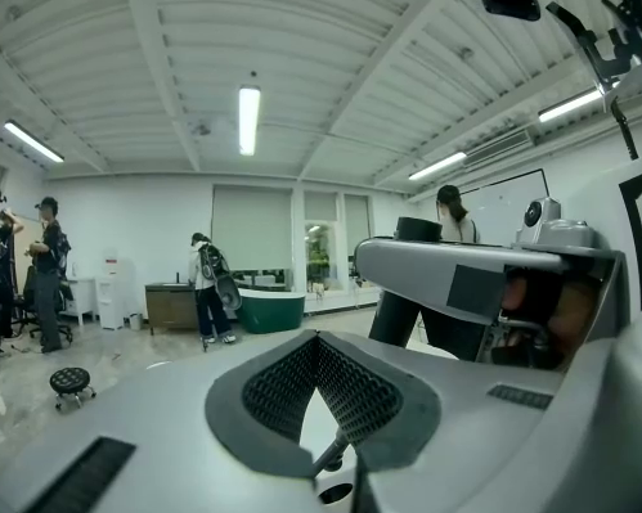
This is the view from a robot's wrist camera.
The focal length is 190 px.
**Question:** Which is at a greater distance from the camera, the spot at (x=339, y=323) or the spot at (x=176, y=351)?
**Answer:** The spot at (x=339, y=323).

**Question:** Tell me the distance from the viewpoint to the spot at (x=429, y=163). No need to be exact.
**Answer:** 3.2 m.

**Question:** Find the distance between the spot at (x=297, y=185) and the camera. No need to be exact.
**Answer:** 3.8 m.

